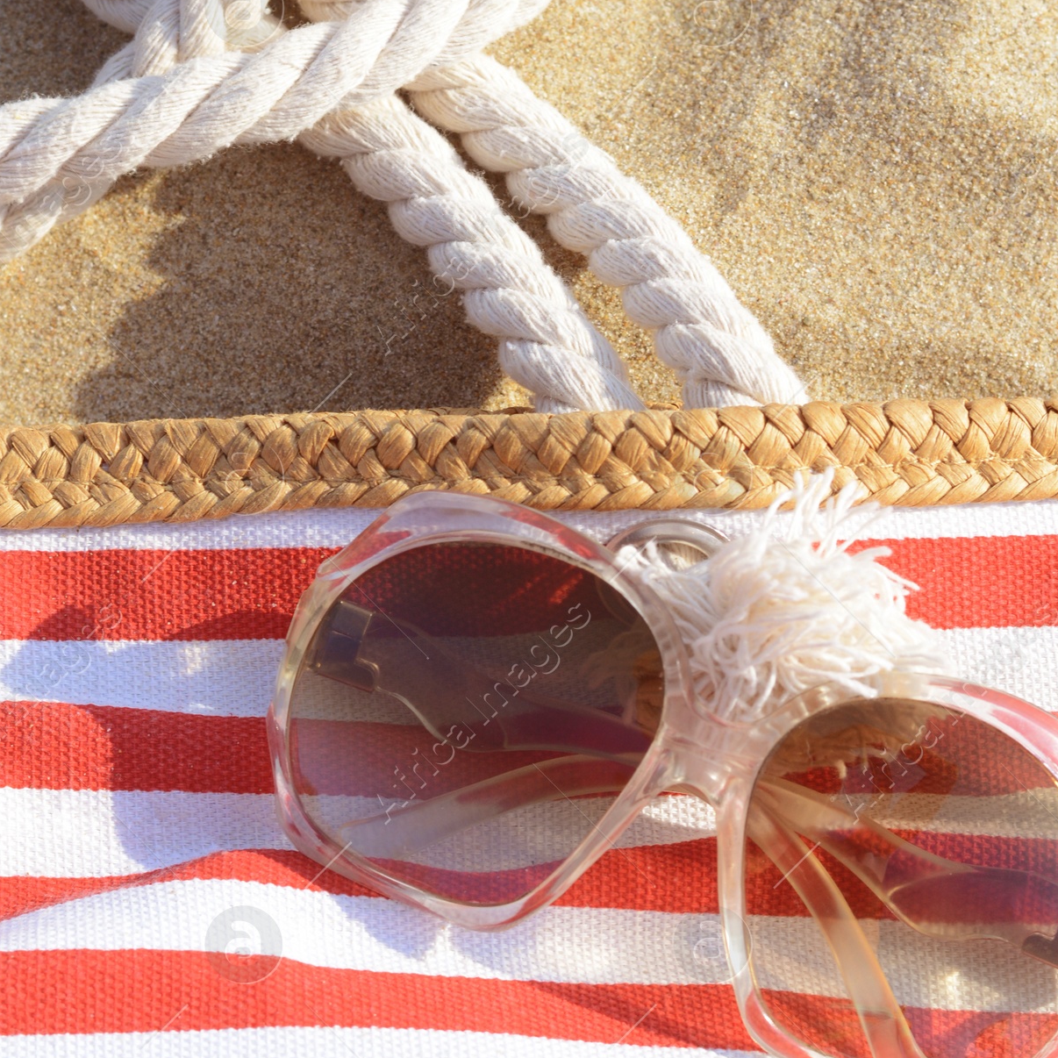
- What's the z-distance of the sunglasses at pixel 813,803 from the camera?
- 12.3 inches
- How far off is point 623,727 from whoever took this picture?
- 12.5 inches
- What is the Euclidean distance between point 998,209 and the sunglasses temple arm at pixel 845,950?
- 5.8 inches
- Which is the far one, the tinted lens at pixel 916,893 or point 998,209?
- point 998,209
